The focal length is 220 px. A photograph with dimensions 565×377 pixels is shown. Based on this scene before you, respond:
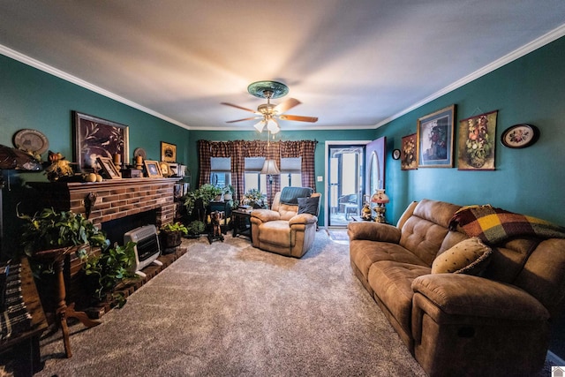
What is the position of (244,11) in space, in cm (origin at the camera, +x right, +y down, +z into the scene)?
(-26, -118, 144)

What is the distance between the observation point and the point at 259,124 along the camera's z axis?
9.76ft

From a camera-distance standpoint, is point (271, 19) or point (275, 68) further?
point (275, 68)

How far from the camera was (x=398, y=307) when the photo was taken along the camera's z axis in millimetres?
1645

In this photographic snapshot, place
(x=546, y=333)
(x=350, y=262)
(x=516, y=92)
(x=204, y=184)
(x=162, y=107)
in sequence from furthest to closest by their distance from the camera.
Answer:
(x=204, y=184) > (x=162, y=107) > (x=350, y=262) > (x=516, y=92) > (x=546, y=333)

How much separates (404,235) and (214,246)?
3051 mm

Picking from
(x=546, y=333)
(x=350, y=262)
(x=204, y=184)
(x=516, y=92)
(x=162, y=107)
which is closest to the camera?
(x=546, y=333)

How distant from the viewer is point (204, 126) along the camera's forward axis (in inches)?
202

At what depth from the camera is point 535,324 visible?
4.41ft

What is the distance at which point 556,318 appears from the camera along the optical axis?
134 cm

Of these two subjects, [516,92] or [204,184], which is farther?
[204,184]

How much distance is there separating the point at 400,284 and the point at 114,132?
3.98 meters

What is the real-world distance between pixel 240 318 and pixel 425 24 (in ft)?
9.31

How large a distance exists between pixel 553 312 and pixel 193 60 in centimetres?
333

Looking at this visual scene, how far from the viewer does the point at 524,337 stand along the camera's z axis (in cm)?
135

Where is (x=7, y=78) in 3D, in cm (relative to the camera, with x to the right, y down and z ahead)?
(-251, -101, 197)

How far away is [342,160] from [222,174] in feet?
12.4

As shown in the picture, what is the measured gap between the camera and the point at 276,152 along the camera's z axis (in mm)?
5160

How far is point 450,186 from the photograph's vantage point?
9.05 feet

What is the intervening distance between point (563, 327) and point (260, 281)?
260 cm

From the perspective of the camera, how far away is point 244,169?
5.21m

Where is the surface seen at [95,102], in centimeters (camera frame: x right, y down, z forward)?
(-245, -112, 284)
